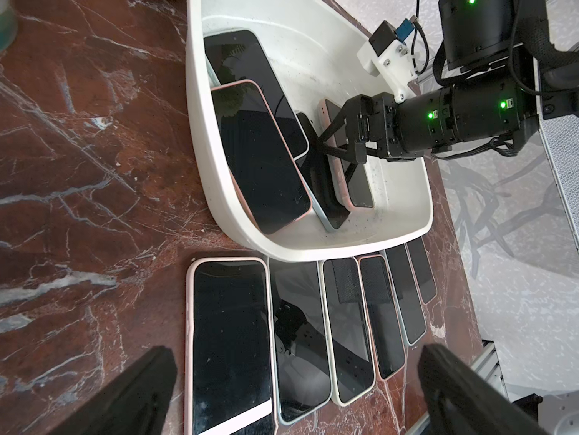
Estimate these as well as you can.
<question>So how far away from us is point (320, 16) in this picture?
Options: 689 mm | 317 mm</question>
<answer>317 mm</answer>
<question>what depth is point (231, 169) at
Options: 500 mm | 253 mm | 989 mm</question>
<answer>253 mm</answer>
<question>How far is point (142, 2) located from point (565, 29)?
Options: 572 mm | 1250 mm | 846 mm</question>
<answer>846 mm</answer>
<question>Distance of point (227, 212) from the lens?
Options: 80 mm | 175 mm</question>
<answer>175 mm</answer>
<question>Is the separation between point (142, 2) and the camera under 100 mm?
Options: Yes | No</question>
<answer>No</answer>
<question>What is the distance between point (231, 169) and point (132, 377), measured point to point?
Options: 130 mm | 452 mm | 197 mm | 298 mm</question>
<answer>197 mm</answer>
